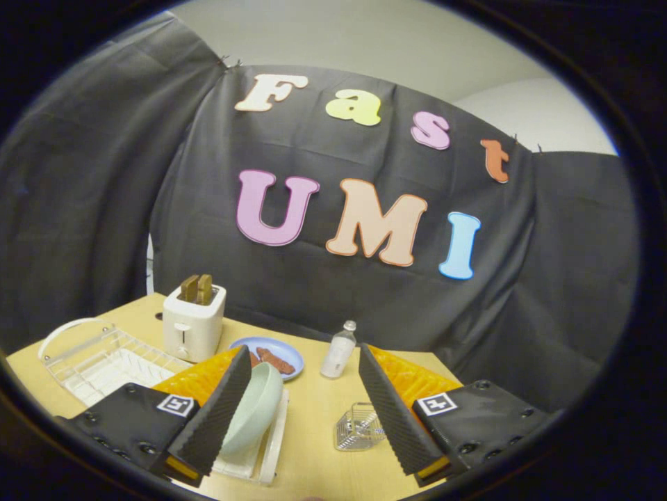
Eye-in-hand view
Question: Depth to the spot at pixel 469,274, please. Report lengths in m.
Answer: ~0.852 meters

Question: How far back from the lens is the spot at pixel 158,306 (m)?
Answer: ~0.584 meters

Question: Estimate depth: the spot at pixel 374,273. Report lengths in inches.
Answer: ~32.8 inches

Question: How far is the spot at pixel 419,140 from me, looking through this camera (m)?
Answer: ~0.824 meters

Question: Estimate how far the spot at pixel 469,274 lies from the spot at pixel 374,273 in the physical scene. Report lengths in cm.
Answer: ~43.7 centimeters

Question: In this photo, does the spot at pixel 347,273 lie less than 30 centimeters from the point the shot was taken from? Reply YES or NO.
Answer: NO

